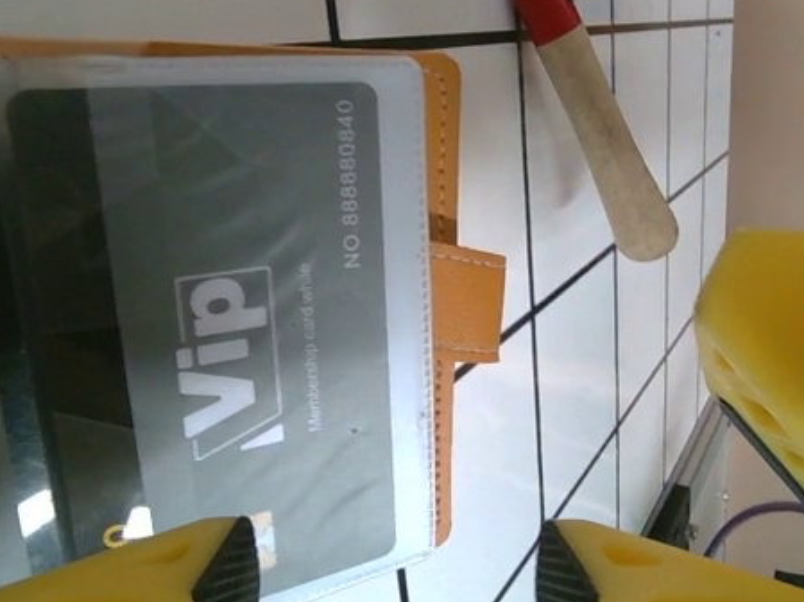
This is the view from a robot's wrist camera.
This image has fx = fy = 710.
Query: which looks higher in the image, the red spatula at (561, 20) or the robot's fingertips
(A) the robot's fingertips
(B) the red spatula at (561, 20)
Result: (B) the red spatula at (561, 20)
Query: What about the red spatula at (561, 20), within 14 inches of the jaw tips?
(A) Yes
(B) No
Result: (A) Yes
